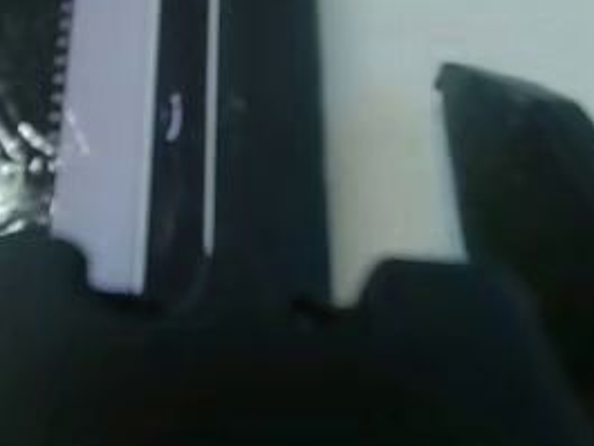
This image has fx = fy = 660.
- For this image, determine the depth of the lid at 137,66. Reply in plain English.
- Around 0.098 m.
- For this image, determine the depth of the point at 570,34. Reply in plain English.
- Around 0.145 m.
- For this image, determine the depth of the point at 388,122. Reply in plain English.
- Around 0.130 m.
- For this image, determine the depth of the point at 442,220. Reply in plain English.
- Around 0.129 m.
- For this image, determine the depth of the point at 236,415. Reply in plain English.
- Around 0.048 m.
- For this image, determine the depth of the point at 5,99. Reply in plain English.
- Around 0.094 m.
- So how far is the lid at 137,66 from the point at 388,122? Reply in plain English.
- 0.053 m
- Is the point at 223,229 less than 0.04 m away from where the picture was taken? Return a boolean.
- False
